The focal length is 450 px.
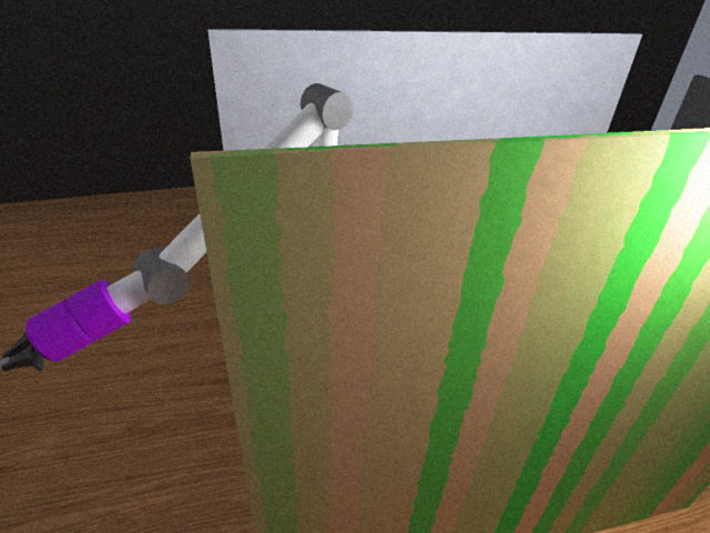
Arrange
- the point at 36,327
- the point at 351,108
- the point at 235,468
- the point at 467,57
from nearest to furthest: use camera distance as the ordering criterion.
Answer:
the point at 36,327, the point at 351,108, the point at 467,57, the point at 235,468

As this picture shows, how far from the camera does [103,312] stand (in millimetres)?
627

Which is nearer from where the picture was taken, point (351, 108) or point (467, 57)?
point (351, 108)

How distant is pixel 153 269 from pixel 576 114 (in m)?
1.79

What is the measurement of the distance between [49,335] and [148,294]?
5.21 inches

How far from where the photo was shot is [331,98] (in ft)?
2.33

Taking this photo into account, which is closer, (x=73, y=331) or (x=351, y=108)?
(x=73, y=331)

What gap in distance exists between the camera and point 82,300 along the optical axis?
0.62 metres

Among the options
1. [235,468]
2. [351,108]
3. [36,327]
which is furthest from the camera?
[235,468]

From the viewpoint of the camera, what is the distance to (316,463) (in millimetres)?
973

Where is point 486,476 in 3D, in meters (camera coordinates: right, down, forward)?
(0.346, 0.554, 1.194)

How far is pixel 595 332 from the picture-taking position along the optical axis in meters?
0.94

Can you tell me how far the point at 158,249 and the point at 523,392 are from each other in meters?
0.81

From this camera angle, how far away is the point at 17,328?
2.37 metres

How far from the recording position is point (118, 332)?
2.37m

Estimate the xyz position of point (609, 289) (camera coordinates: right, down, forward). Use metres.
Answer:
(0.491, 0.044, 0.875)

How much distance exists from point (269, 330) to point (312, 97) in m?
0.38

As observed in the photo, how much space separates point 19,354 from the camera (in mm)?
616

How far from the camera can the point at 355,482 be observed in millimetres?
1054

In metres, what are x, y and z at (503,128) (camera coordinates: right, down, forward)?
(0.587, -0.547, 1.796)

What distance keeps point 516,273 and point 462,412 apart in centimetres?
37.2

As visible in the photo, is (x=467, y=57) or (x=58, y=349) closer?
(x=58, y=349)

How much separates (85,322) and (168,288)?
4.46 inches
